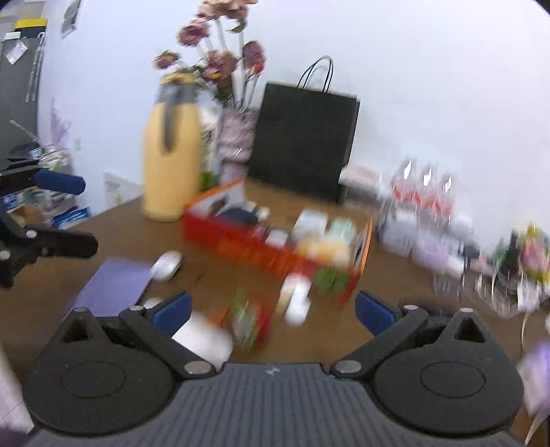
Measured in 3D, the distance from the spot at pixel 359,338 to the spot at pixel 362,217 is 11.8 inches.
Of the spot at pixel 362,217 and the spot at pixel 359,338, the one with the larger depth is the spot at pixel 362,217.
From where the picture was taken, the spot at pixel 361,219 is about 21.6 inches away.
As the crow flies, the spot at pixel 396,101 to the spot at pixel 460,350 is 27.0 inches.
